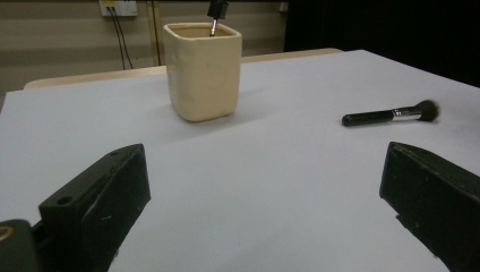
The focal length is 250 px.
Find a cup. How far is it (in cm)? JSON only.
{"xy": [203, 69], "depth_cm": 28.3}
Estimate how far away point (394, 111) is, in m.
0.358
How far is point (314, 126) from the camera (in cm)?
34.0
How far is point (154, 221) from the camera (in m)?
0.201
